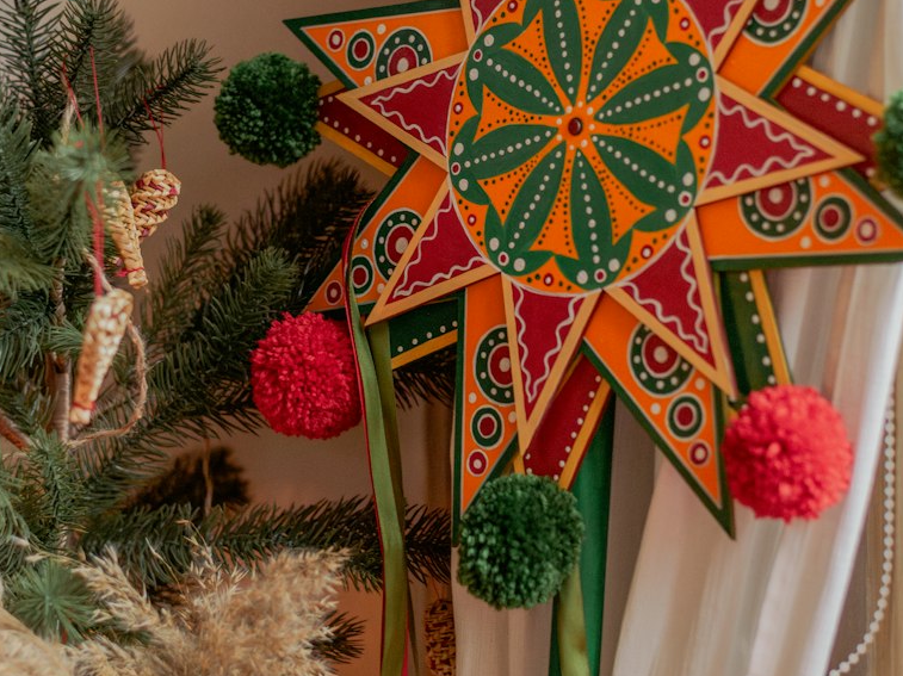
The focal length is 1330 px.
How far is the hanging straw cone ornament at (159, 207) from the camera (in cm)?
89.9
